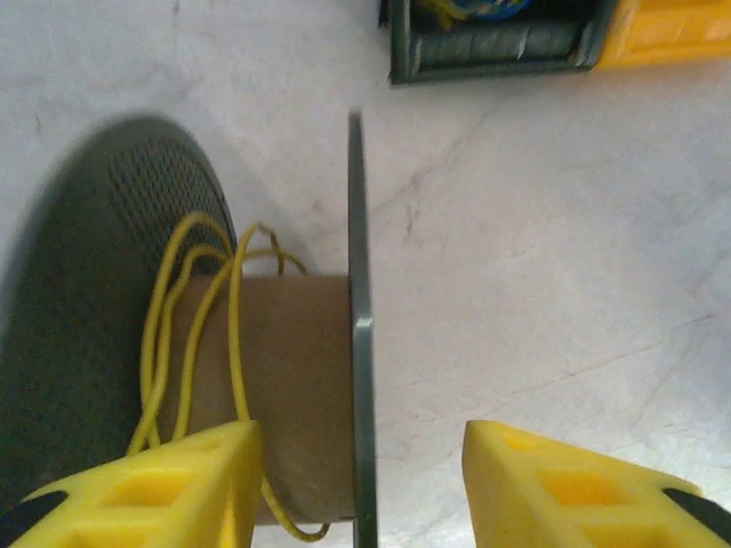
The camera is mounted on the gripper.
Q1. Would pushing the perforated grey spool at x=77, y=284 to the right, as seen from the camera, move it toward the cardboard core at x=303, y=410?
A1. yes

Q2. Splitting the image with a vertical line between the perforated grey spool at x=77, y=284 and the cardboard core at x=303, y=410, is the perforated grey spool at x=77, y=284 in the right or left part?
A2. left

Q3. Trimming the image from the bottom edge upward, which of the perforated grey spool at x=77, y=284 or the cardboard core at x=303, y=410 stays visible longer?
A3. the perforated grey spool

